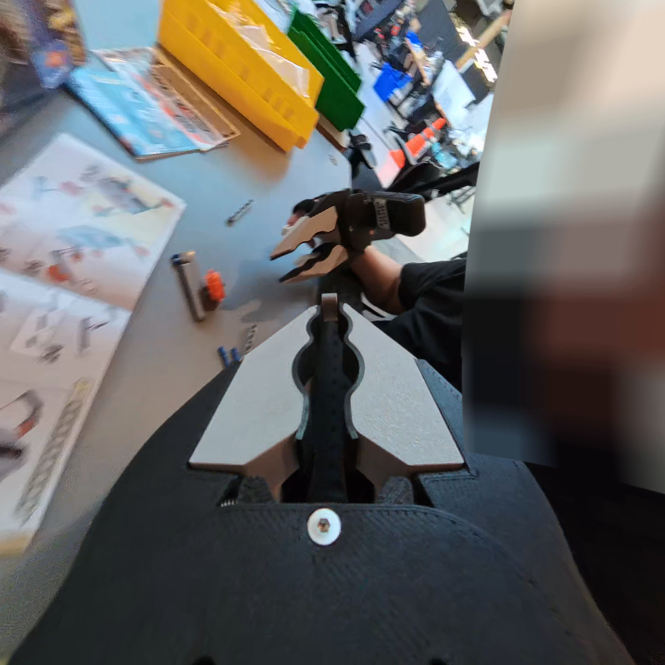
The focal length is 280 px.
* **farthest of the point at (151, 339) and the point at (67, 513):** The point at (151, 339).
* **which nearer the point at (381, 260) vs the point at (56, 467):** The point at (56, 467).
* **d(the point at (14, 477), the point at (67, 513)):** 41 millimetres.
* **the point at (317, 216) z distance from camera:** 325 millimetres.
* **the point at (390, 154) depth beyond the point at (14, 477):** 3787 millimetres.
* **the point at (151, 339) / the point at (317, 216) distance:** 222 millimetres.
